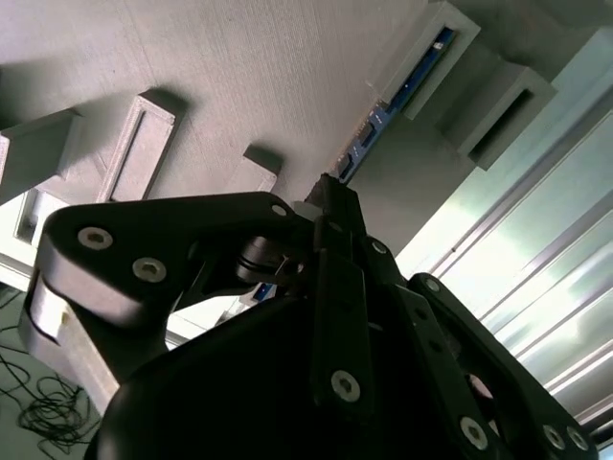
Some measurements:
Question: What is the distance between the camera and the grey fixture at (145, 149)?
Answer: around 15.9 centimeters

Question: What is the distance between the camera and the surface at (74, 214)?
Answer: around 7.9 centimeters

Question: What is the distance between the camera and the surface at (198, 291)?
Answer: around 10.1 centimeters

